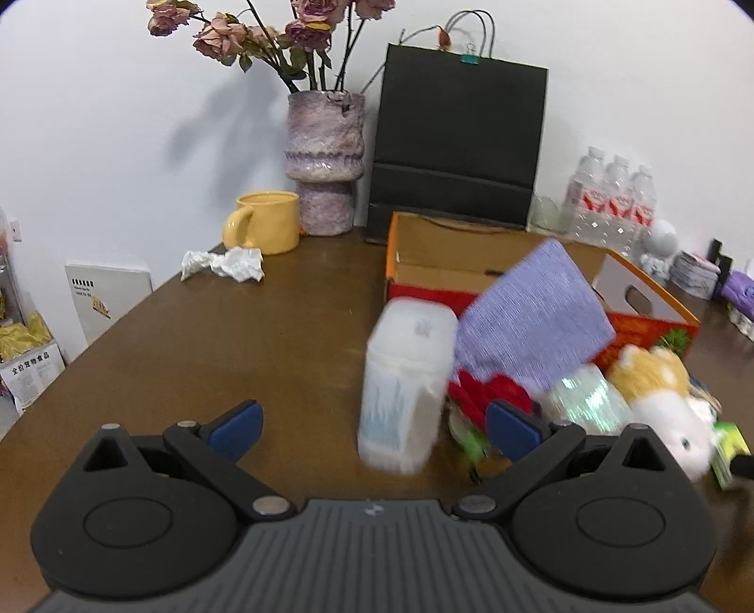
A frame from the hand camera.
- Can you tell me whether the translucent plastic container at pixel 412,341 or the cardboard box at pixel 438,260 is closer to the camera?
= translucent plastic container
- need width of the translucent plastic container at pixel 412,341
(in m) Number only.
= 0.042
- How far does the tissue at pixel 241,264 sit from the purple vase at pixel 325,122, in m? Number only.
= 0.254
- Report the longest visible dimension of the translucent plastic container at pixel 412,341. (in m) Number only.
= 0.104
